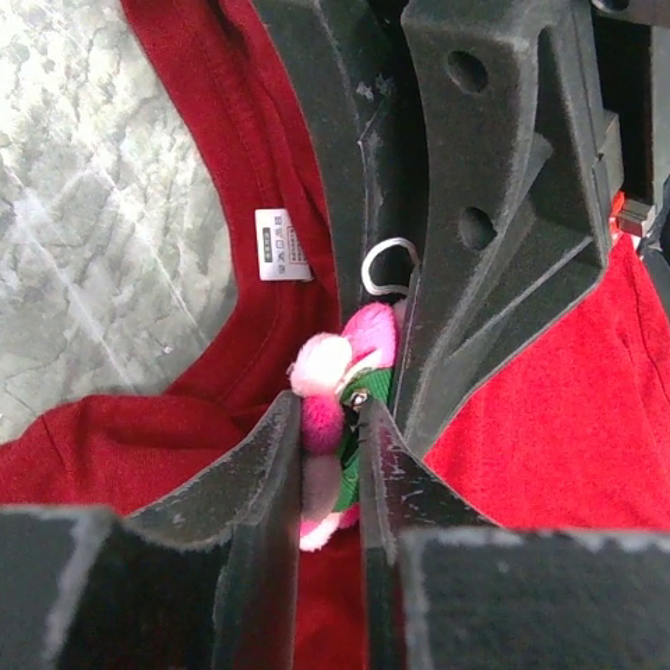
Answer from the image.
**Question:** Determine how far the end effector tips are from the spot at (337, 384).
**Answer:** Around 1.5 cm to the spot at (337, 384).

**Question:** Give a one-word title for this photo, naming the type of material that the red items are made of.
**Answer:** Fabric

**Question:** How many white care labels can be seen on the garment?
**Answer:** One

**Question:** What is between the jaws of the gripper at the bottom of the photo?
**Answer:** A fuzzy pink and green item

